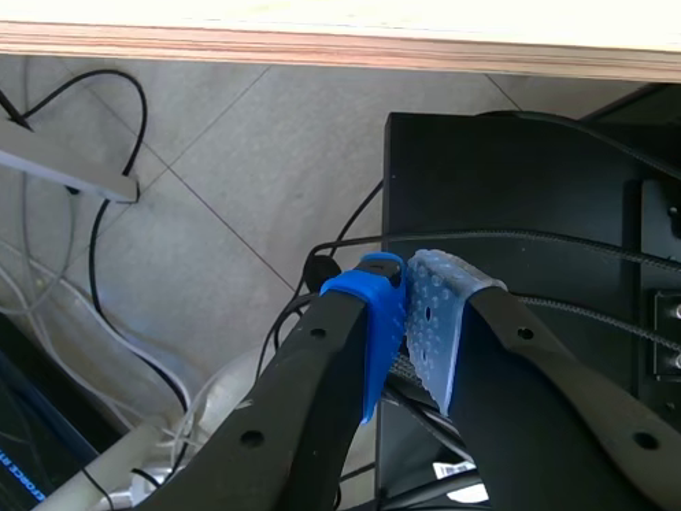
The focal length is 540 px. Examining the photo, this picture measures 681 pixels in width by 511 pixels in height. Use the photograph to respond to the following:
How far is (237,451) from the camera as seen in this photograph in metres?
0.06

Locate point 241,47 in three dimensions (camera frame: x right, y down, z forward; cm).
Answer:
(-2.0, -4.2, 10.9)

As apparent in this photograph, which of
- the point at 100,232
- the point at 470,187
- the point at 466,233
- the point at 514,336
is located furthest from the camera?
the point at 100,232

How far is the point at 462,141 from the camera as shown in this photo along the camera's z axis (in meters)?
0.34

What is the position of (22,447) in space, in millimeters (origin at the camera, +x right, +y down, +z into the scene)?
(-392, 237, 675)

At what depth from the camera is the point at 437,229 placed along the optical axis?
1.114 feet

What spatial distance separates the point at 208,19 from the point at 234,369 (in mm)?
762

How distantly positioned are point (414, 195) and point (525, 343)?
0.866 feet

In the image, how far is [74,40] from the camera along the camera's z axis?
10.7 cm

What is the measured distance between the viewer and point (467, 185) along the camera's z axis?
34.0 centimetres

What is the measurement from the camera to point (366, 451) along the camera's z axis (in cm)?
82.2

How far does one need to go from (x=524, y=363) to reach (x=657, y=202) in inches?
11.98

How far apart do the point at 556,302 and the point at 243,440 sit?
21.9 cm

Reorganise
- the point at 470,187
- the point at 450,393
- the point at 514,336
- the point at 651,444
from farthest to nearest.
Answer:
the point at 470,187
the point at 450,393
the point at 514,336
the point at 651,444

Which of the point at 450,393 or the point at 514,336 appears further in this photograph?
the point at 450,393

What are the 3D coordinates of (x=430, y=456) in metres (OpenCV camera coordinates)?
(0.056, 0.125, 0.333)

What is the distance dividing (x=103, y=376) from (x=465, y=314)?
83.2cm

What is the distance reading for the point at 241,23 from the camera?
0.335 feet

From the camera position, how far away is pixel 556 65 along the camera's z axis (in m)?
0.11

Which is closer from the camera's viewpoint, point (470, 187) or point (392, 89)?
point (470, 187)

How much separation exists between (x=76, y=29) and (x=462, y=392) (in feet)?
0.33

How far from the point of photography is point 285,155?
82.4cm

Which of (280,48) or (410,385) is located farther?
(410,385)
